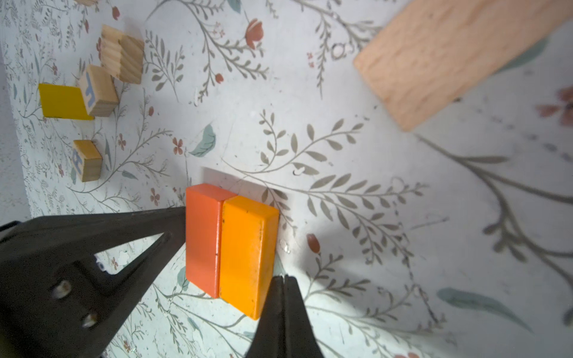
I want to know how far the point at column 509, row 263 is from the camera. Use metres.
0.065 m
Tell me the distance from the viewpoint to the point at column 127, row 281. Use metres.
0.121 m
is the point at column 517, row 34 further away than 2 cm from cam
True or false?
true
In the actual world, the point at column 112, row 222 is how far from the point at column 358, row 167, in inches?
5.2 in
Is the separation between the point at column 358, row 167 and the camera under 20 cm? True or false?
true
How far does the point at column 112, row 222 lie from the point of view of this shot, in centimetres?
10.9 cm
